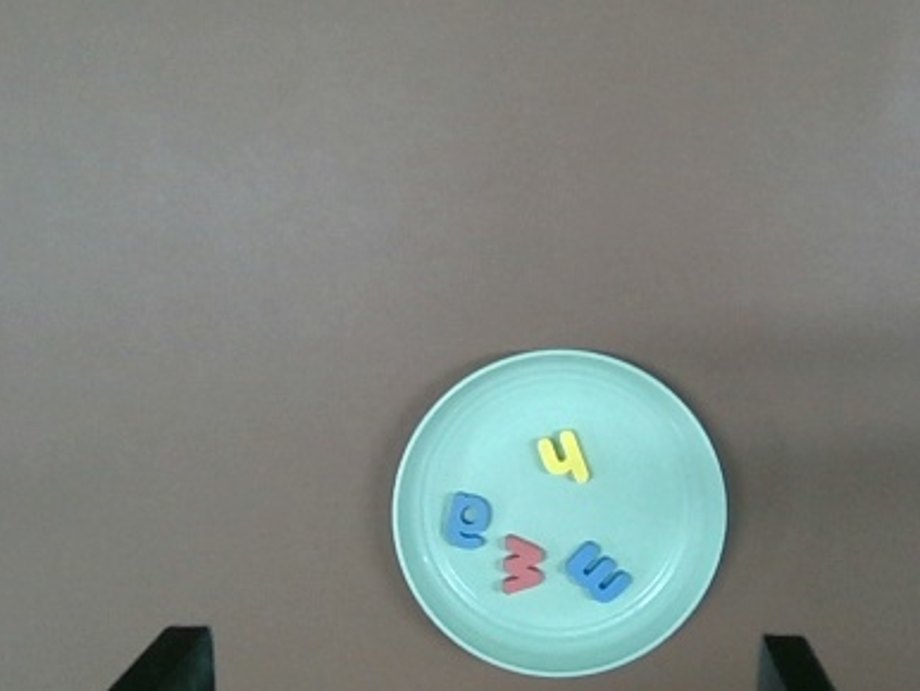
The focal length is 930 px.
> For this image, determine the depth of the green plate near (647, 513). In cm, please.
57.5
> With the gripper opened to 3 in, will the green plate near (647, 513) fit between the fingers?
no
